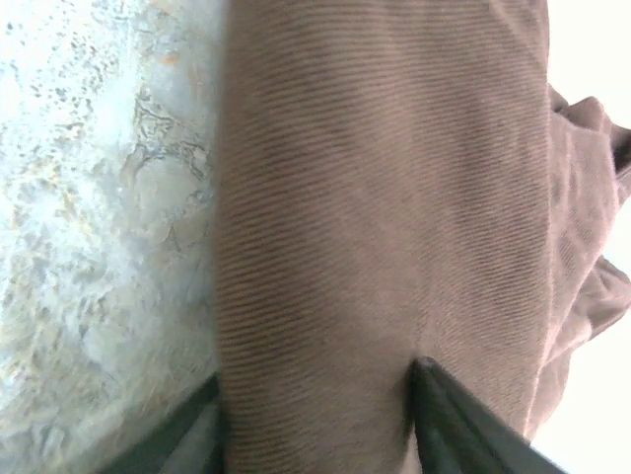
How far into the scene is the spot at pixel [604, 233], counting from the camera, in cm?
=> Around 17.5 cm
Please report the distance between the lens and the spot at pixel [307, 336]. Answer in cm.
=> Around 8.2 cm
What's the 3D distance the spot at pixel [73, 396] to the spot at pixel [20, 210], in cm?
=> Around 3.5 cm
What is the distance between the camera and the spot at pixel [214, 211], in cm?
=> Around 8.6 cm
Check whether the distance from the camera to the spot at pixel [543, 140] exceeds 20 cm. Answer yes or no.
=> No
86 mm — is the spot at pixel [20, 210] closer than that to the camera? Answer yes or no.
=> Yes
